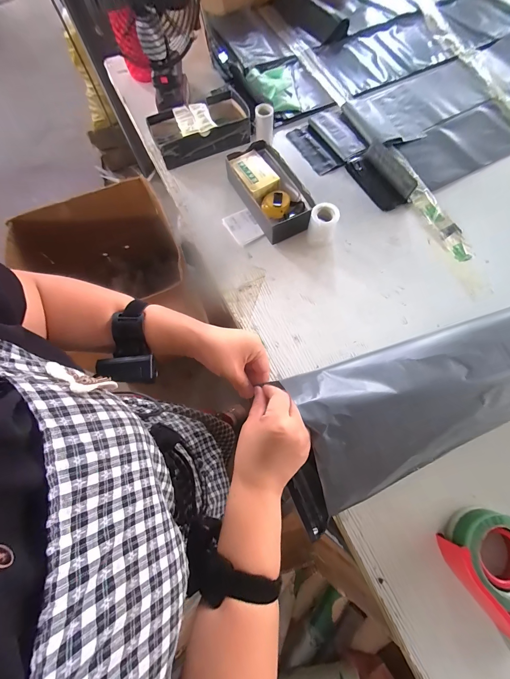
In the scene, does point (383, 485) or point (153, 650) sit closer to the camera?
point (153, 650)

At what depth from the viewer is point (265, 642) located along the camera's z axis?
242 mm

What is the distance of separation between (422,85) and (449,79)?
2.87 inches

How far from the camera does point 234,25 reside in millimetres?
842

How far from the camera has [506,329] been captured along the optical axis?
360 millimetres

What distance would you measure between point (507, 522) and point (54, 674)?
503mm

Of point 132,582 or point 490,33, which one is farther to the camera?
point 490,33

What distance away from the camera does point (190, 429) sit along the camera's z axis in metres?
0.515

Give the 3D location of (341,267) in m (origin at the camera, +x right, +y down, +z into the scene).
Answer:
(0.174, -0.145, 0.549)

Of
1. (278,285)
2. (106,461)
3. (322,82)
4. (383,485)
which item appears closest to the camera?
(106,461)

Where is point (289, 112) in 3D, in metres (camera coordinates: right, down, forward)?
(0.086, -0.571, 0.686)

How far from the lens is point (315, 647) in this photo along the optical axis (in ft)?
2.624

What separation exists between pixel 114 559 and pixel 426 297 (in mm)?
596

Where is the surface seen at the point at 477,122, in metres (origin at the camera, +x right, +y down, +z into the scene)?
(0.538, -0.525, 0.663)

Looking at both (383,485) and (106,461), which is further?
(383,485)

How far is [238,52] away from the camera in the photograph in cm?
74.5

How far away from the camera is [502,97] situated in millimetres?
684

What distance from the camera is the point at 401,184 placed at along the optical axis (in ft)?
1.877

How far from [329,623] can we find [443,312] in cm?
95.8

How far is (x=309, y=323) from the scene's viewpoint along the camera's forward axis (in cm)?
52.0

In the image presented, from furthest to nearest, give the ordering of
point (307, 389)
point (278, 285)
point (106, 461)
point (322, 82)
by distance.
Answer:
point (322, 82) > point (278, 285) > point (307, 389) > point (106, 461)

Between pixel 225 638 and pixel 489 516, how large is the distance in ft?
1.228

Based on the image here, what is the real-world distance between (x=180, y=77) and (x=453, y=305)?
80.4 cm
